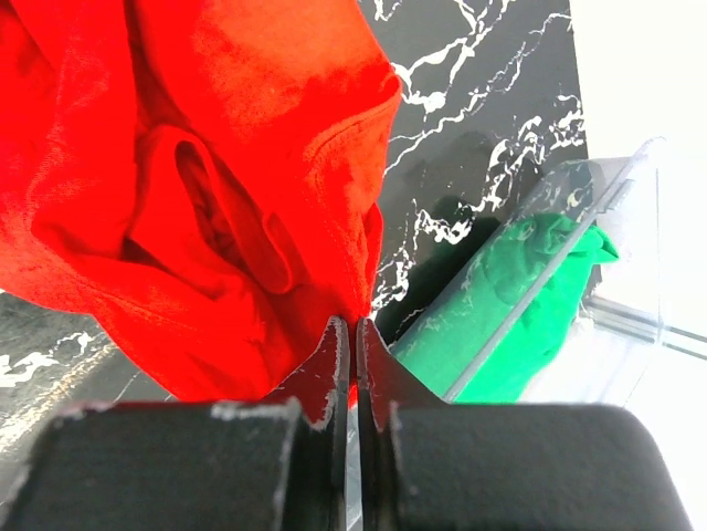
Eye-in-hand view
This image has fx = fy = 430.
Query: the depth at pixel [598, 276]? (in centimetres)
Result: ~55.7 centimetres
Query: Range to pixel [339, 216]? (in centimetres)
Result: ~15.4 centimetres
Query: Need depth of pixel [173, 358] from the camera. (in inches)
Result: ~6.5 inches
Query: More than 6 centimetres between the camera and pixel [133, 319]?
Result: yes
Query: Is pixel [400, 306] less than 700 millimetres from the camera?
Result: yes
